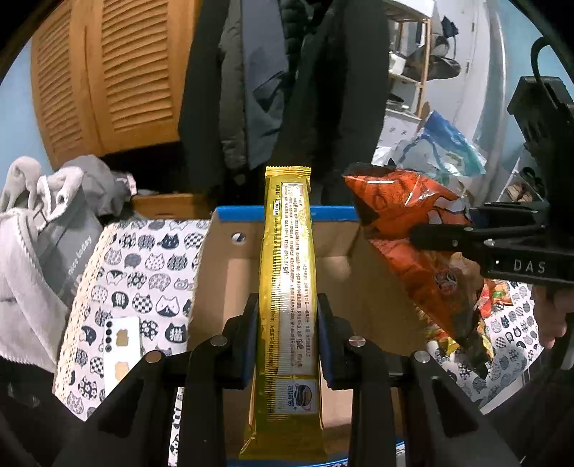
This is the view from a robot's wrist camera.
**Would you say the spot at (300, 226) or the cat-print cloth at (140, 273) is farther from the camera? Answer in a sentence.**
For the spot at (300, 226) versus the cat-print cloth at (140, 273), the deeper object is the cat-print cloth at (140, 273).

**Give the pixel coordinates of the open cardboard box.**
(230, 273)

